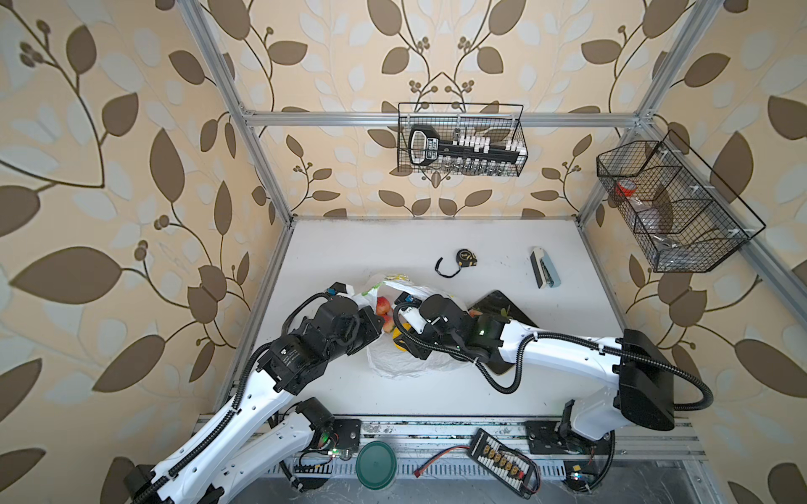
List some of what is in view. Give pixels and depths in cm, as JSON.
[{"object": "grey blue stapler", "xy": [542, 266], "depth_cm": 104.2}]
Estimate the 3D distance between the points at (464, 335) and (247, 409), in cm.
36.7
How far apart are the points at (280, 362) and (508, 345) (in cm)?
37.4
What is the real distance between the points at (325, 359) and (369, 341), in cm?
12.8
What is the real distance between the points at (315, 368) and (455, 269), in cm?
67.1
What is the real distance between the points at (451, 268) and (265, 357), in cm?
70.7
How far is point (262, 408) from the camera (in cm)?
44.8
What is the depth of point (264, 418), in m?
0.463
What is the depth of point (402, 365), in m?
0.798
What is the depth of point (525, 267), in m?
1.083
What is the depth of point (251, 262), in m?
1.021
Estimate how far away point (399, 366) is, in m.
0.798
